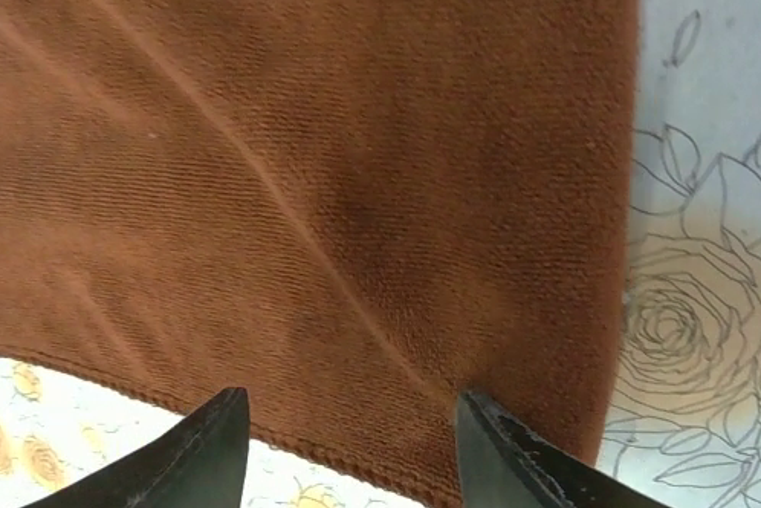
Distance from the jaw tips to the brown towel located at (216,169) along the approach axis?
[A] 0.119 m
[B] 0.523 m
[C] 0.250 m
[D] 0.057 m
D
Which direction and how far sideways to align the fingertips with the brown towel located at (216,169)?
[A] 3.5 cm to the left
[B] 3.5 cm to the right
A
